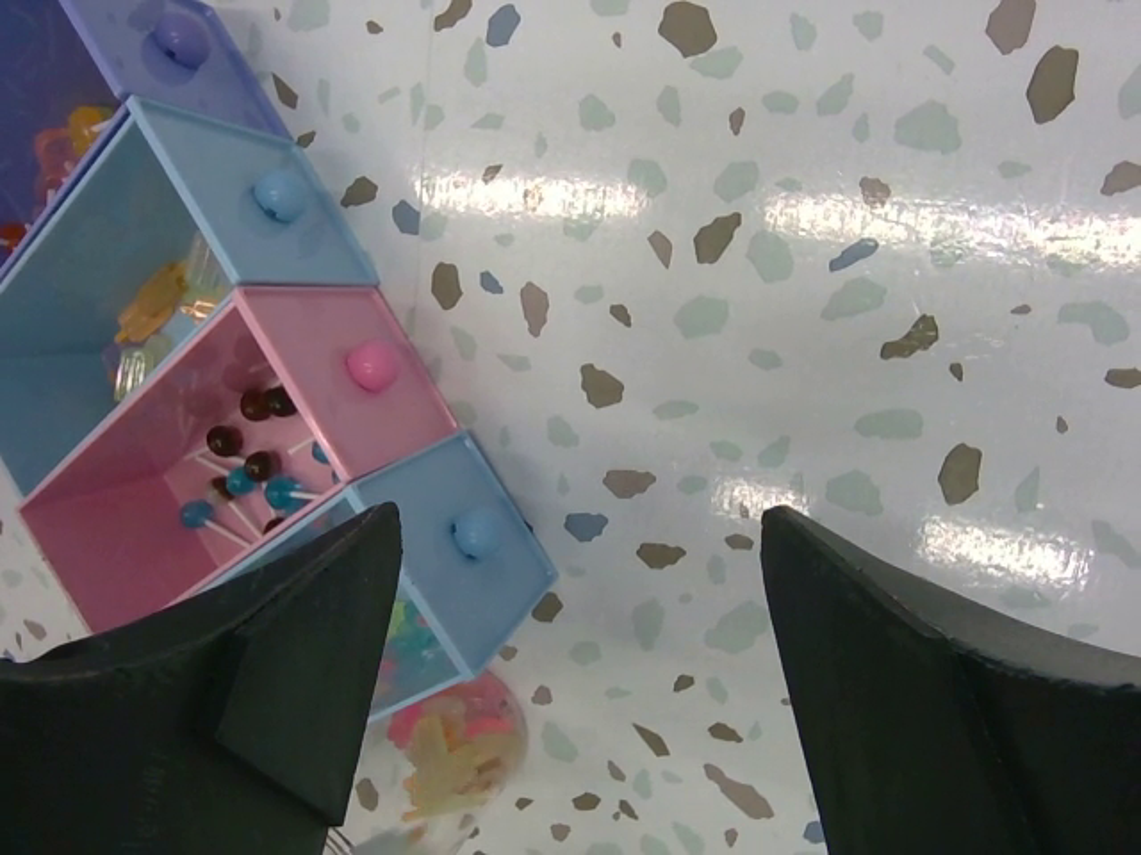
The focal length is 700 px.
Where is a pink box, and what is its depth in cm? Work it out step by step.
Location: (104, 515)
Edge pixels: (42, 548), (401, 328)
Span in pixels = sqrt((401 - 42)^2 + (548 - 328)^2) = 421 px
Real span ≈ 18.0 cm
Depth = focal length * real span / span in pixels = 700 * 18.0 / 421 = 29.9 cm
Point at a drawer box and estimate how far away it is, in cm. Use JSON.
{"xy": [175, 179], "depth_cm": 23.1}
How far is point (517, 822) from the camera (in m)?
0.32
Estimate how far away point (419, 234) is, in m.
0.29
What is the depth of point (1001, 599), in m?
0.23
